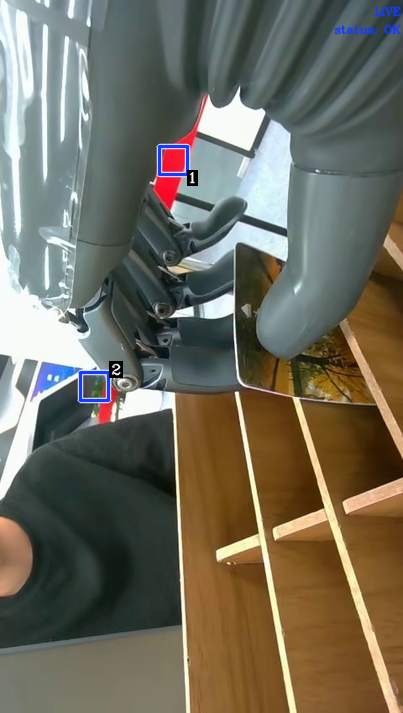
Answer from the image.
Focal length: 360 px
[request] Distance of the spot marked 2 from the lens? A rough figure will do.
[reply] 1.2 m
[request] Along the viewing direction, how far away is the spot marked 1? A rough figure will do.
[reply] 0.7 m
